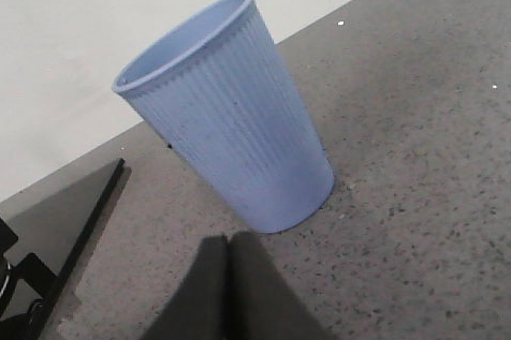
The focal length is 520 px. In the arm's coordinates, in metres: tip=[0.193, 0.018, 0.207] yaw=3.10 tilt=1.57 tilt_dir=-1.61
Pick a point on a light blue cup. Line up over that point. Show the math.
Light blue cup: at (225, 114)
Where the gripper would land: below the picture
Error right in the picture ~ -0.005 m
Error up in the picture ~ 0.119 m
Picture right, in the arm's axes = (cos(yaw), sin(yaw)) = (cos(3.10), sin(3.10)) = (-0.999, 0.042)
Picture up, in the arm's axes = (-sin(yaw), cos(yaw)) = (-0.042, -0.999)
Move = error right * picture right + error up * picture up = -0.005 * (-0.999, 0.042) + 0.119 * (-0.042, -0.999) = (0.000, -0.119) m
Goal = tip + move = (0.193, 0.018) + (0.000, -0.119) = (0.193, -0.101) m
Distance to move = sqrt(0.000**2 + (-0.119)**2) = 0.119 m
Lined up to begin with (within 0.02 m)? 0.119 >= 0.02, so no
